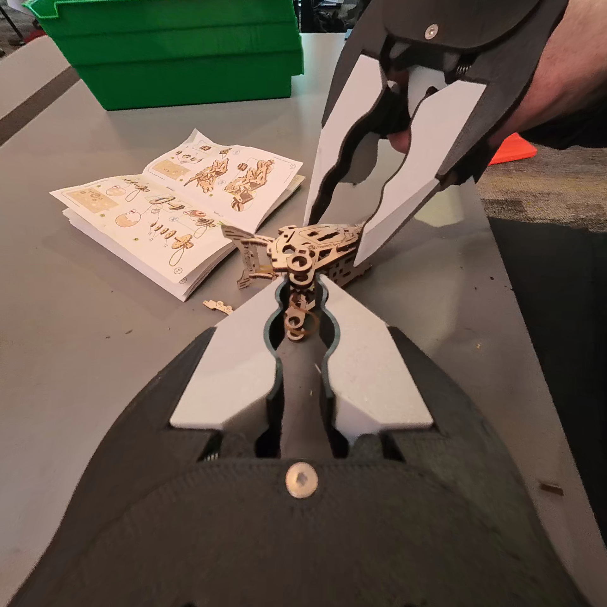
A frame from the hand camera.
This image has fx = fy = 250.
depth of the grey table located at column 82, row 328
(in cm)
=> 19.5
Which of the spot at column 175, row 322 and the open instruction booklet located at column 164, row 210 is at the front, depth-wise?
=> spot at column 175, row 322
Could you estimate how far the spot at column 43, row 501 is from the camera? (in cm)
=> 14.3
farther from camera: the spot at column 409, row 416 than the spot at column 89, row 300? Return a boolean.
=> False
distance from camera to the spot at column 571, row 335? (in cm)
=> 18.3
